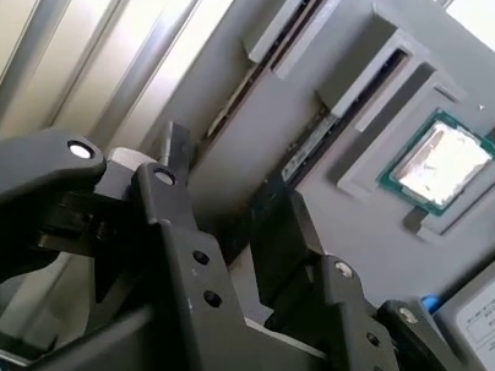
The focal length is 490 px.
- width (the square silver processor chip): 3 centimetres
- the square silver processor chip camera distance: 19 centimetres
